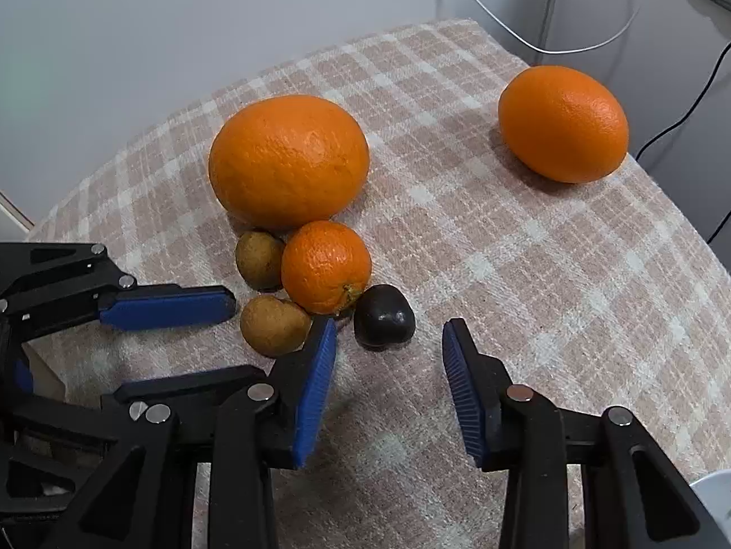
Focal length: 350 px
Width-wise, the dark plum comes in at 2.4 cm.
From the look of it, the dark plum is 12.9 cm from the camera.
The range from the camera to the small mandarin is 12.6 cm.
The distance of the small mandarin @ [326, 266] from the dark plum @ [384, 317] is about 2.9 cm.
